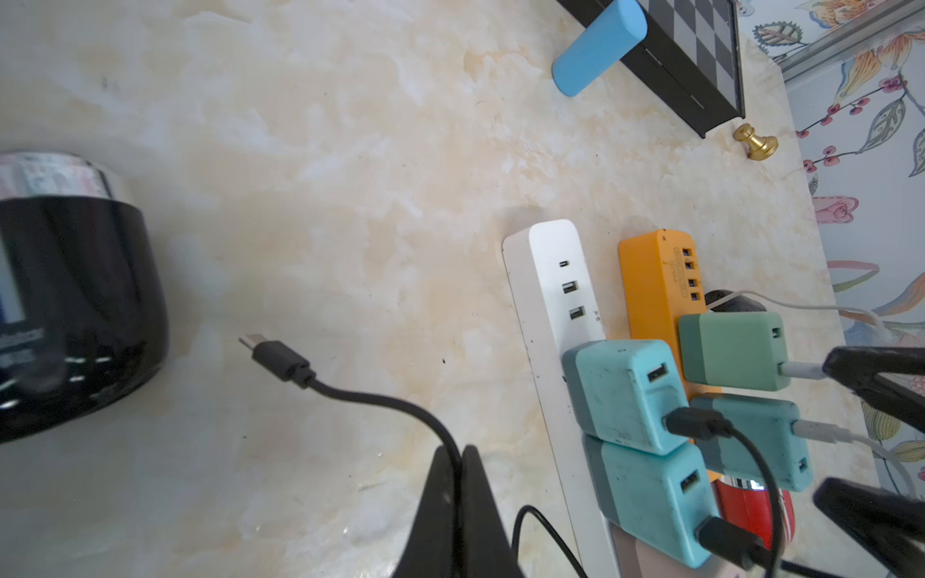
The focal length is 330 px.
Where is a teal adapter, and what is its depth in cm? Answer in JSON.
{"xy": [621, 376], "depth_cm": 13.5}
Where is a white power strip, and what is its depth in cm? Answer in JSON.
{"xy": [544, 256], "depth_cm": 17.6}
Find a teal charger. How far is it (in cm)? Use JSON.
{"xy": [762, 418], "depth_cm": 17.6}
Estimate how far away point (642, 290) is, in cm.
23.2
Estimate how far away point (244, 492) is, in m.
0.119
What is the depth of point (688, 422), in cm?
12.2
